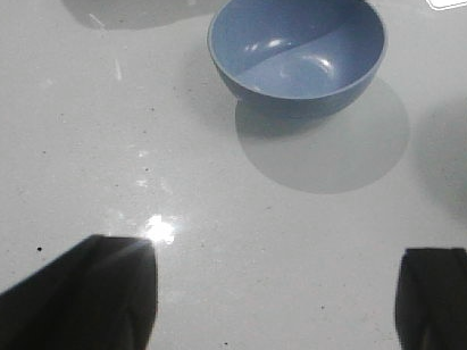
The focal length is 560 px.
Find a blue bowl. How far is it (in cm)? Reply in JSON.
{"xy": [298, 43], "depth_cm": 48.2}
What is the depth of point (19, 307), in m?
0.083
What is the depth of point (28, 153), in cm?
42.5
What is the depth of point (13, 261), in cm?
37.1
